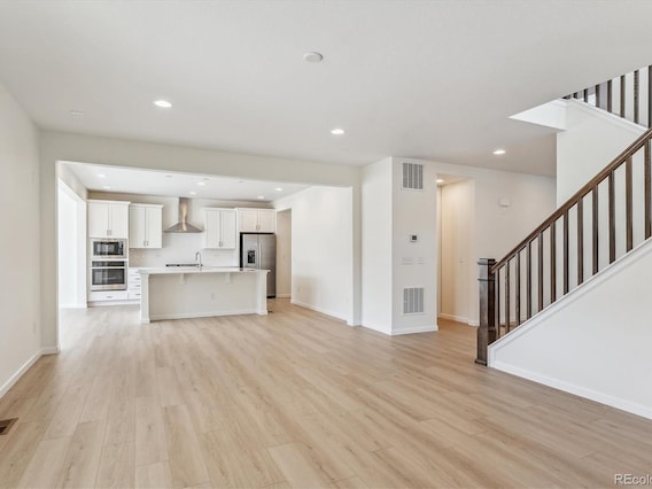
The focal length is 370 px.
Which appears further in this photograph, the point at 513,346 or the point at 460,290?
the point at 460,290

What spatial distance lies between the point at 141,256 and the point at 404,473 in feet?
30.0

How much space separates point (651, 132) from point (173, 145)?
200 inches

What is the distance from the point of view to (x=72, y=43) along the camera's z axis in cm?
255

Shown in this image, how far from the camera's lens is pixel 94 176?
709 centimetres

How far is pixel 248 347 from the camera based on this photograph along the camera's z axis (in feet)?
16.0

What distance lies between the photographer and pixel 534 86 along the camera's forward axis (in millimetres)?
3274

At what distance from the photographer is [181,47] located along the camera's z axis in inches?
103

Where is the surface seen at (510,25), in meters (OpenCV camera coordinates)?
(1.18, -1.40, 2.39)

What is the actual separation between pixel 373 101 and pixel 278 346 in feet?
10.7

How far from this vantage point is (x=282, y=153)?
5.49 m

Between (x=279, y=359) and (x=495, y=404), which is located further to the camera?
(x=279, y=359)

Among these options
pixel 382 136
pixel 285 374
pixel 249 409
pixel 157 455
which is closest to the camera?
pixel 157 455

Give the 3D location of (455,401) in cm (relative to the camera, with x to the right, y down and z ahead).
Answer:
(109, 133, 316)

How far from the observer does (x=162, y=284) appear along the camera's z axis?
679 centimetres

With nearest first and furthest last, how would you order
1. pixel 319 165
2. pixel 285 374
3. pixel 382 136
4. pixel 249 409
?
pixel 249 409, pixel 285 374, pixel 382 136, pixel 319 165

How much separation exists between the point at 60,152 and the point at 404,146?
440 centimetres

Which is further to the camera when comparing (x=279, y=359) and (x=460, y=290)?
(x=460, y=290)

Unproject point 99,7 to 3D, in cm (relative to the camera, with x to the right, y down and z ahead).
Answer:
(-134, -140, 218)

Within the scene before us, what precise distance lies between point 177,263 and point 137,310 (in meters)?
2.10

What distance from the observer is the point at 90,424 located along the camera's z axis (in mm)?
2693

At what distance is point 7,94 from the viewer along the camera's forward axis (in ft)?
10.9

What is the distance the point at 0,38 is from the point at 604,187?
558 centimetres
